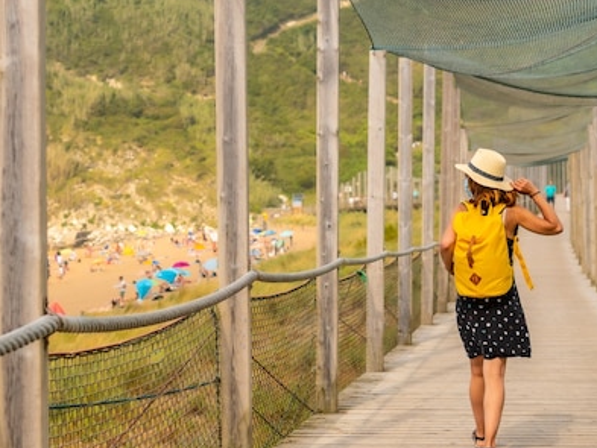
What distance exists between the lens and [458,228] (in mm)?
5768

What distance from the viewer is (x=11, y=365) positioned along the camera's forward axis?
3176mm

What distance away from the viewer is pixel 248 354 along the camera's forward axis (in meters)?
5.55

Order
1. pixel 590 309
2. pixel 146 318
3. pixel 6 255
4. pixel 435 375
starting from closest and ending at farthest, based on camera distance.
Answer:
1. pixel 6 255
2. pixel 146 318
3. pixel 435 375
4. pixel 590 309

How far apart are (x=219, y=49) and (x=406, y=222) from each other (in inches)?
259

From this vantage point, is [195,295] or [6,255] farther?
[195,295]

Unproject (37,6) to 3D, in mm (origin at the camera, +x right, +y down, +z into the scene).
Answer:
(-638, -530, 3187)

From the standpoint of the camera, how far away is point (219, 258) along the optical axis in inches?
219

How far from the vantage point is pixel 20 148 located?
124 inches

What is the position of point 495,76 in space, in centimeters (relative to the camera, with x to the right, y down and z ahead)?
(176, -131, 1159)

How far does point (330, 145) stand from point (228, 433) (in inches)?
109

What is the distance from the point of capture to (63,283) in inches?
1946

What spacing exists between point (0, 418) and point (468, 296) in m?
3.07

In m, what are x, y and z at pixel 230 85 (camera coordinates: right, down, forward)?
(-0.29, -0.59, 5.56)

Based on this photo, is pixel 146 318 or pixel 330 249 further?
pixel 330 249

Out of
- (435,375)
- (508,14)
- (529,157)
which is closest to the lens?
(508,14)

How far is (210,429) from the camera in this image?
8.84 metres

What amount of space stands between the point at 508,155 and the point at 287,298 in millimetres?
10650

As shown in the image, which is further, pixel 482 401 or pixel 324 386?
pixel 324 386

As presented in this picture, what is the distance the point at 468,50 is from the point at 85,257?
55477mm

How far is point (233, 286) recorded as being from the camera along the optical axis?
5248 mm

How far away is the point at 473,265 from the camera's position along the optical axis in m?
5.75

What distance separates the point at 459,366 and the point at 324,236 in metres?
2.91
